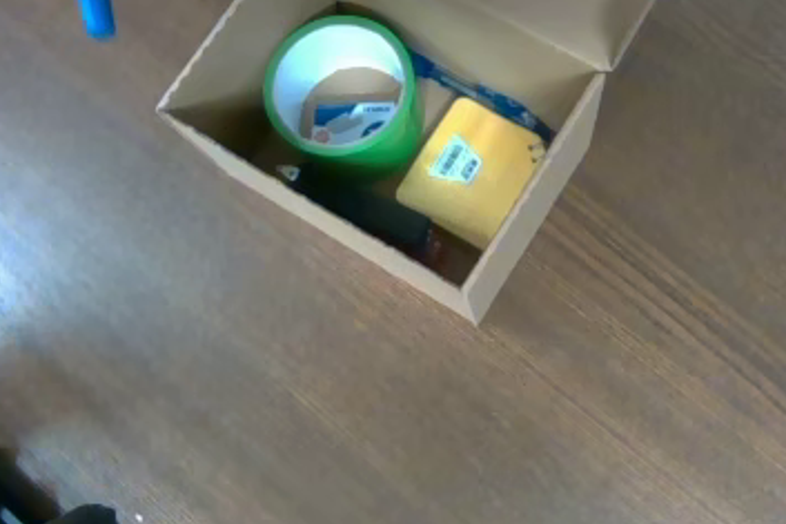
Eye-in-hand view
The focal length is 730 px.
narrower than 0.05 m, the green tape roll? no
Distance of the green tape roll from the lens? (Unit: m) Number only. 0.447
